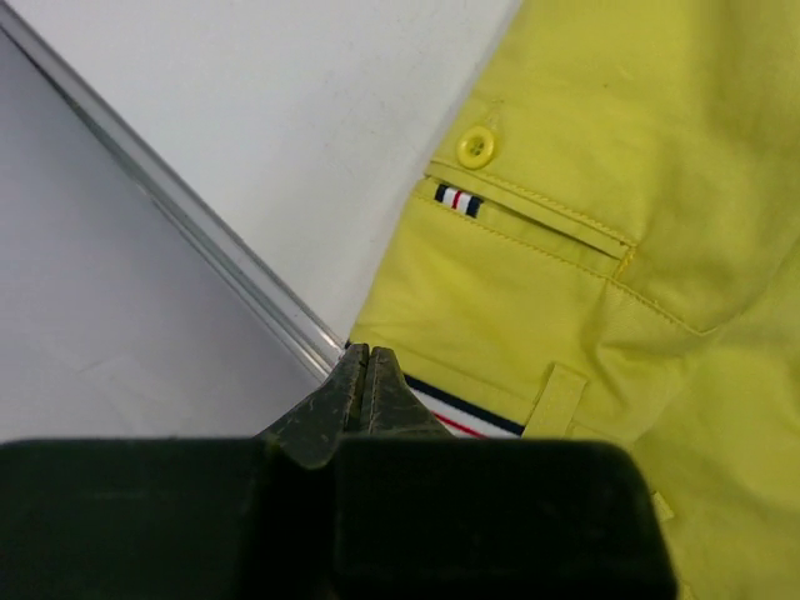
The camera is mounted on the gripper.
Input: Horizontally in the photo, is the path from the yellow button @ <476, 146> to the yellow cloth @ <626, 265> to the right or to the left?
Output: right
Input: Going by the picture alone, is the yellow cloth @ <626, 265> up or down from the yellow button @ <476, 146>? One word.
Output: down
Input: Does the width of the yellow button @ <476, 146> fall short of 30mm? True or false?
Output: true
